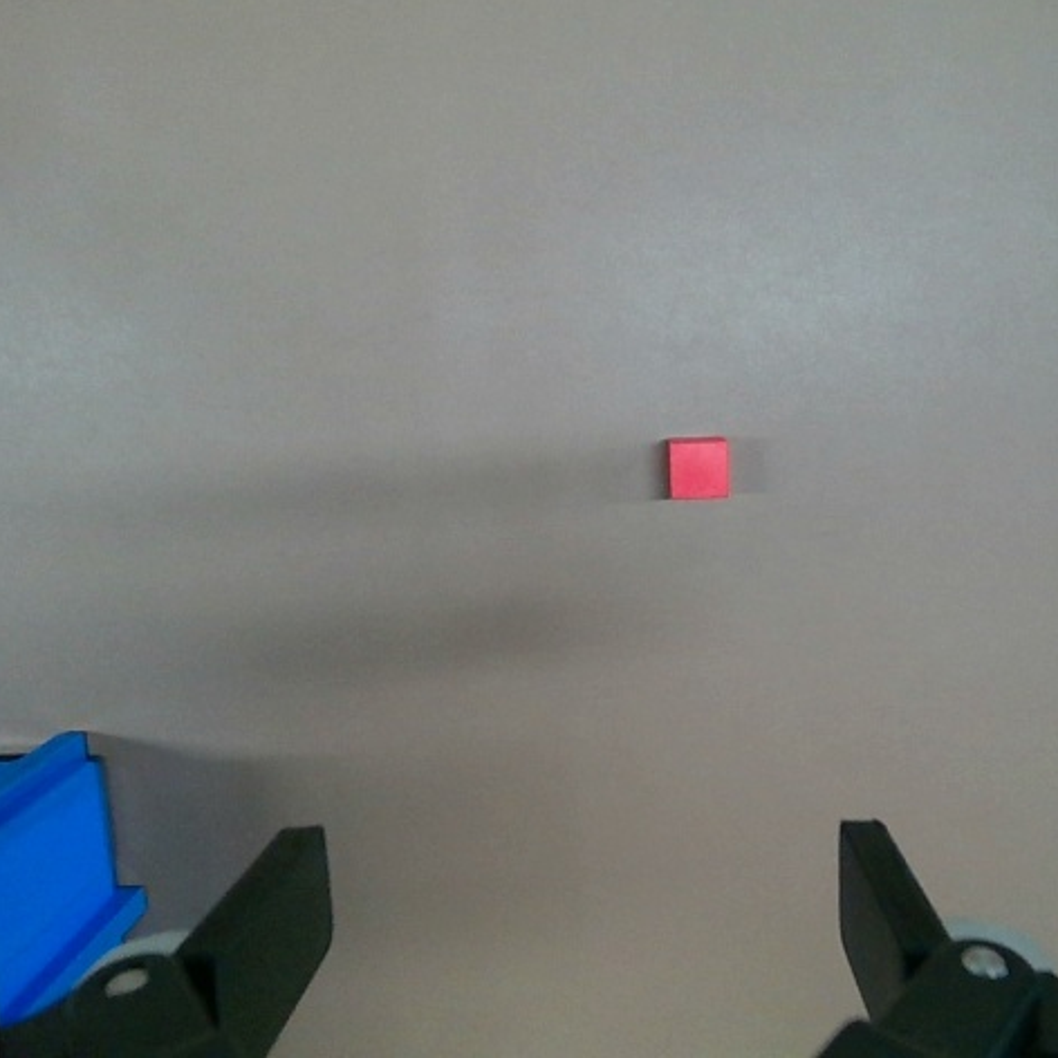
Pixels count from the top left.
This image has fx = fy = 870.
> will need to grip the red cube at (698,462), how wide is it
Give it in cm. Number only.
3.6
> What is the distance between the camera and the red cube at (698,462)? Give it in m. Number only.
0.524
